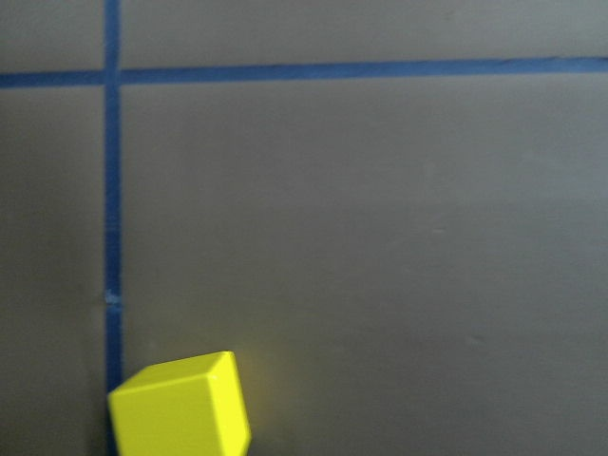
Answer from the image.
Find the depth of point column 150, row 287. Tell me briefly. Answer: Point column 150, row 287 appears at a camera distance of 25.5 centimeters.
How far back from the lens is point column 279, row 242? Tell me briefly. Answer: The z-distance from the camera to point column 279, row 242 is 25.5 centimeters.
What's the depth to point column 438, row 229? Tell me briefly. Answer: From where the picture was taken, point column 438, row 229 is about 25.4 centimeters away.
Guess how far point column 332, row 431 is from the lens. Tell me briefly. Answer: From where the picture was taken, point column 332, row 431 is about 24.7 centimeters away.
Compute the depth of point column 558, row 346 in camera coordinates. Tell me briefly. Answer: In camera coordinates, point column 558, row 346 has a depth of 24.9 centimeters.
